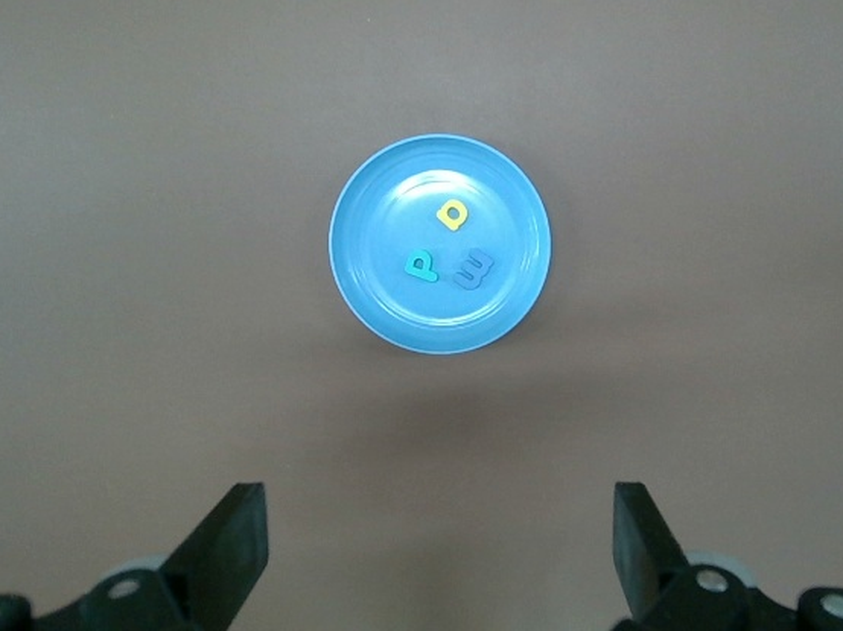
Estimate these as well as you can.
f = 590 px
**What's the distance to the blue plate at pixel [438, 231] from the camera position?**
54.3 cm

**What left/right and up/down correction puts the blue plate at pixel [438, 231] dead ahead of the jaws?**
2.8 cm left / 6.6 cm up

